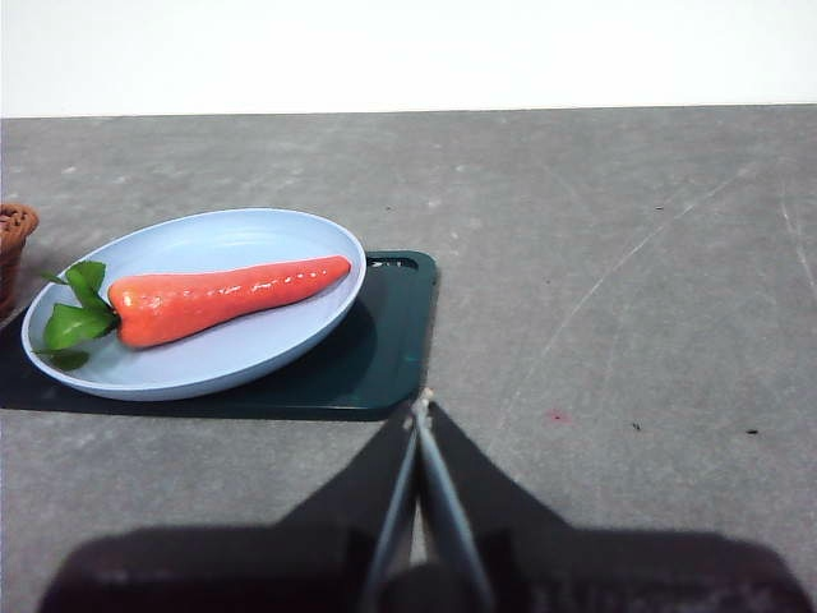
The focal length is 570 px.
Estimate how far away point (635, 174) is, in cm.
52.9
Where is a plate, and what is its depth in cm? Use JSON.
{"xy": [243, 350], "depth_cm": 33.4}
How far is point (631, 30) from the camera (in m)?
0.653
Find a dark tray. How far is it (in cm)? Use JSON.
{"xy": [364, 369], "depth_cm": 32.0}
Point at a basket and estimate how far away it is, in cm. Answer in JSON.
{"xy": [18, 217], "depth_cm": 37.6}
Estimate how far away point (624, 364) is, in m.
0.318
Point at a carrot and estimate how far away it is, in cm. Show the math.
Location: (160, 309)
Edges: (117, 313), (312, 294)
Size in pixels = sqrt((312 - 117)^2 + (313 - 294)^2) = 196 px
Actual size ≈ 11.0 cm
Depth = focal length * actual size / size in pixels = 570 * 11.0 / 196 = 32.0 cm
